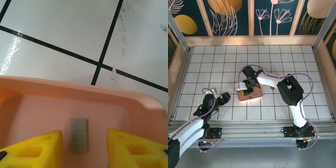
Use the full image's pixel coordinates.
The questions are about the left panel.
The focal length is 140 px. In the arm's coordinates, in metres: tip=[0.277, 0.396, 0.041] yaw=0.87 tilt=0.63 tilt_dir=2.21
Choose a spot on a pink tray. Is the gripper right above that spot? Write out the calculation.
Pink tray: pixel (57, 91)
Where the gripper would land: (79, 130)
Offset right in the picture ≈ -0.019 m
Offset up in the picture ≈ 0.031 m
Picture right, in the arm's axes = (cos(yaw), sin(yaw)) = (cos(0.87), sin(0.87)) = (0.645, 0.764)
Picture up, in the arm's axes = (-sin(yaw), cos(yaw)) = (-0.764, 0.645)
Move = offset right × picture right + offset up × picture up = -0.019 × (0.645, 0.764) + 0.031 × (-0.764, 0.645) = (-0.036, 0.005) m
Goal = tip + move = (0.277, 0.396) + (-0.036, 0.005) = (0.241, 0.401) m
Distance to move = √((-0.036)² + 0.005²) = 0.036 m
Lined up (within 0.02 m)? 0.036 ≥ 0.02, so no
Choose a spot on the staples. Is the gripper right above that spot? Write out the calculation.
Staples: pixel (79, 135)
Where the gripper would land: (79, 130)
Offset right in the picture ≈ 0.000 m
Offset up in the picture ≈ -0.003 m
Picture right, in the arm's axes = (cos(yaw), sin(yaw)) = (cos(0.87), sin(0.87)) = (0.645, 0.764)
Picture up, in the arm's axes = (-sin(yaw), cos(yaw)) = (-0.764, 0.645)
Move = offset right × picture right + offset up × picture up = 0.000 × (0.645, 0.764) + (-0.003) × (-0.764, 0.645) = (0.002, -0.002) m
Goal = tip + move = (0.277, 0.396) + (0.002, -0.002) = (0.279, 0.394) m
Distance to move = √(0.002² + (-0.002)²) = 0.003 m
Lined up (within 0.02 m)? 0.003 < 0.02, so yes
